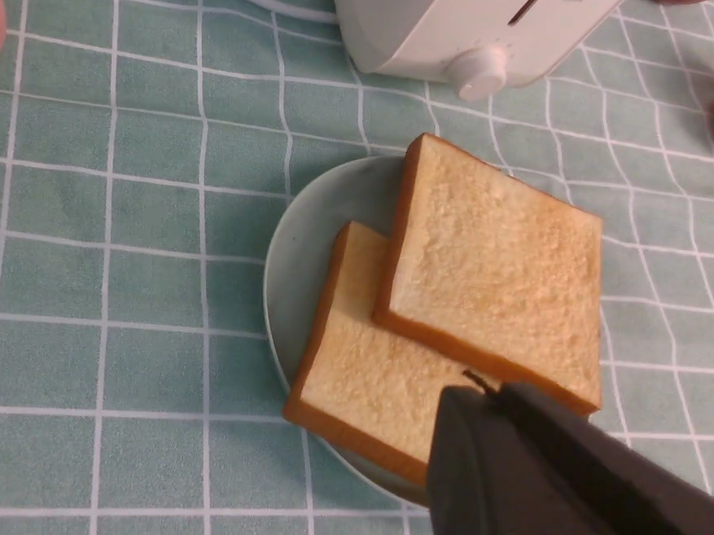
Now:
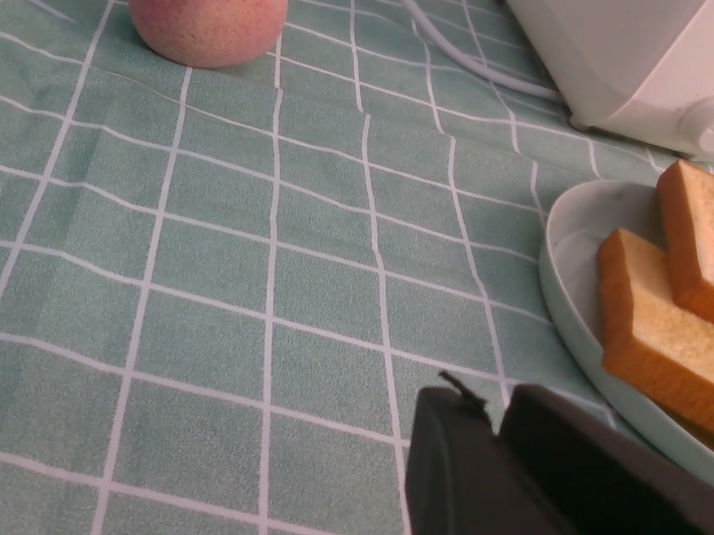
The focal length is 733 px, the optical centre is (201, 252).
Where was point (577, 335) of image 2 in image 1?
[277, 364]
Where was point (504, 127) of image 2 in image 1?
[272, 84]
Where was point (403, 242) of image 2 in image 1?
[135, 275]
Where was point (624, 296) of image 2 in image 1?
[321, 326]
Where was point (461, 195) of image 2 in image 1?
[208, 192]
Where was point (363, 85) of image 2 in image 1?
[121, 56]
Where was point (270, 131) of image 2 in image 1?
[4, 156]
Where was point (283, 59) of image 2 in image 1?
[29, 38]
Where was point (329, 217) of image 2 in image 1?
[59, 263]
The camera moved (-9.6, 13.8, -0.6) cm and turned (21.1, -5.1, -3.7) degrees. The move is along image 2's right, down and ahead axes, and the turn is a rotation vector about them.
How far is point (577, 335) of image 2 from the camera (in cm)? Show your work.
Match in image 1: (277, 364)
Lens distortion: small
With the camera's turn undone = (277, 364) rotated by (-21.1, 5.1, 3.7) degrees = (342, 684)
Parallax in y = 684 - 335 = 349 px
Pixels from centre = 684 - 252 = 432 px
Depth = (focal length * move down - pixels from centre * move ahead) / parallax = (733 * 13.8 - 432 * (-0.6)) / 349 = (10115.4 - (-259.2)) / 349 = 10374.6 / 349 = 29.7 cm
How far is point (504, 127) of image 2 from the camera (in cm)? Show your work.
Match in image 1: (272, 84)
Lens distortion: small
With the camera's turn undone = (272, 84) rotated by (-21.1, 5.1, 3.7) degrees = (340, 364)
Parallax in y = 364 - 127 = 237 px
Pixels from centre = 364 - 252 = 112 px
Depth = (focal length * move down - pixels from centre * move ahead) / parallax = (733 * 13.8 - 112 * (-0.6)) / 237 = (10115.4 - (-67.2)) / 237 = 10182.6 / 237 = 43.0 cm
